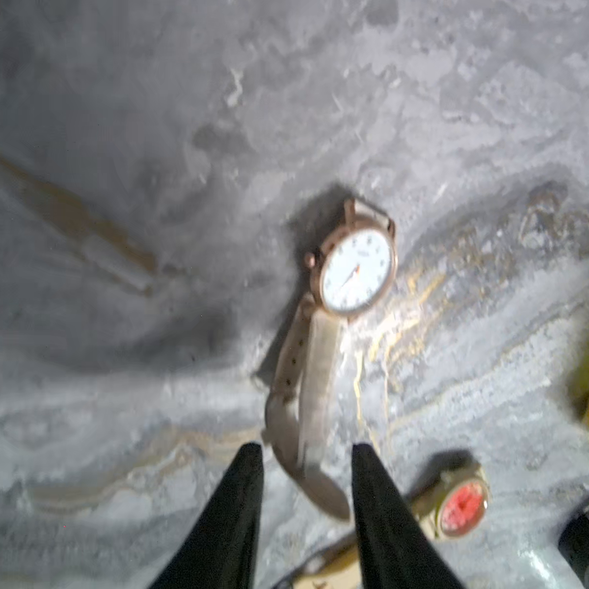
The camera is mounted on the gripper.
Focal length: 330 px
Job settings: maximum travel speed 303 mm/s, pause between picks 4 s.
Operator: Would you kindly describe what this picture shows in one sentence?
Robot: A watch with a white dial and a pale strap lies on a grey marbled surface above two dark gripper fingers, with a red-dial watch partly visible at the lower right.
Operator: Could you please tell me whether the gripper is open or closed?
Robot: The gripper is open.
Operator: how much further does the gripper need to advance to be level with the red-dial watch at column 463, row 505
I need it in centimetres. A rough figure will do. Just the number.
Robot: 3
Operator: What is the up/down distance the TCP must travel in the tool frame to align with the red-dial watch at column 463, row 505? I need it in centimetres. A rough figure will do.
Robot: 8 down
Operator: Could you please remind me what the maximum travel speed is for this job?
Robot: The maximum travel speed is 303 mm/s.
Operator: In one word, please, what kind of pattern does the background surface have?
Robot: Marbled
